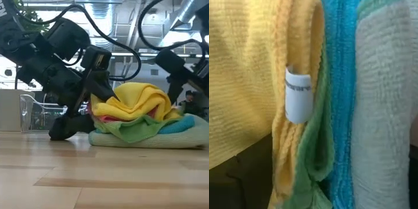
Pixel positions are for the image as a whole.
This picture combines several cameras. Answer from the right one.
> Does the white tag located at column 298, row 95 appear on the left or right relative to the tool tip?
Left
